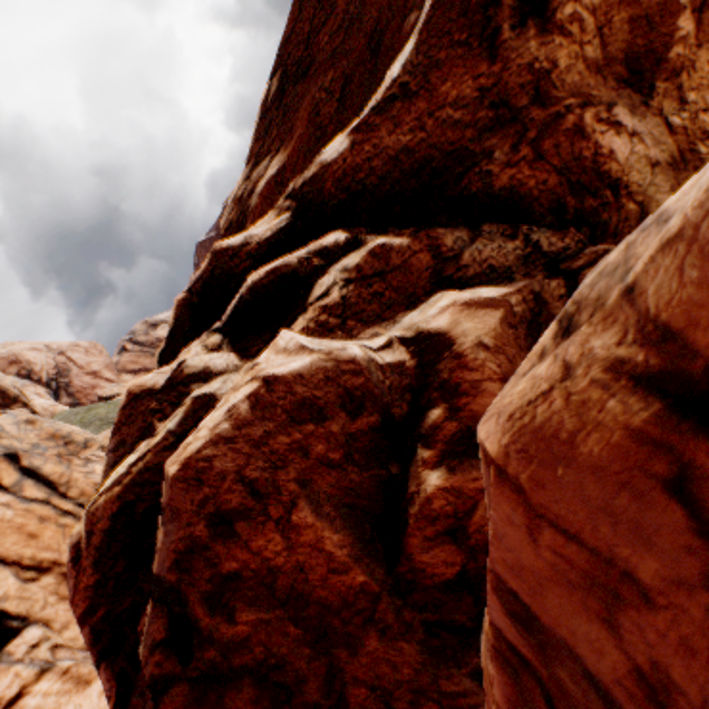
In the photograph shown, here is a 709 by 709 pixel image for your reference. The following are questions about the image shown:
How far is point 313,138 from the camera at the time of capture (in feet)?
60.0

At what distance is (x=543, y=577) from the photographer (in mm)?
4101

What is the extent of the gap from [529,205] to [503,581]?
28.4 ft

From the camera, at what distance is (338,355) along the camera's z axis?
8.27 m

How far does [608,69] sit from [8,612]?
80.9ft

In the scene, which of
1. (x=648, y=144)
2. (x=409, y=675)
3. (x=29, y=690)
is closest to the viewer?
(x=409, y=675)

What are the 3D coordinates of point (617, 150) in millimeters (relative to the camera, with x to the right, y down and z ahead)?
(4393, -3313, 11623)

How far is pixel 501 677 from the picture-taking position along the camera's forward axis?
15.8ft

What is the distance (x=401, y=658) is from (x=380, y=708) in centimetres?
67

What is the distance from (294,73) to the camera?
1984cm

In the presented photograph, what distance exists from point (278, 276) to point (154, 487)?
4.30 m

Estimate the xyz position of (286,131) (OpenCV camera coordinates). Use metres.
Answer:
(-2.13, -6.43, 19.46)

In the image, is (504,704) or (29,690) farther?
(29,690)

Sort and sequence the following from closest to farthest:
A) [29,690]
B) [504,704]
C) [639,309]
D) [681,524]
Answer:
[681,524]
[639,309]
[504,704]
[29,690]

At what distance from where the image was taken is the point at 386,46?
1655 centimetres

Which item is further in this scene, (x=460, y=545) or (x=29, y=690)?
(x=29, y=690)

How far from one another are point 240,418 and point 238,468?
0.63 m

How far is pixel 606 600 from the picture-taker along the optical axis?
3.79 metres

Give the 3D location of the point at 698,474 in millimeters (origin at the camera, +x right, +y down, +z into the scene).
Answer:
(1887, 691, 3521)

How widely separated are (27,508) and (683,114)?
2689 cm

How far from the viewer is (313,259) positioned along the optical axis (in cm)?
1124

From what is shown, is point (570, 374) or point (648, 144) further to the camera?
point (648, 144)

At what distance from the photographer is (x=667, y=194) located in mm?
12635
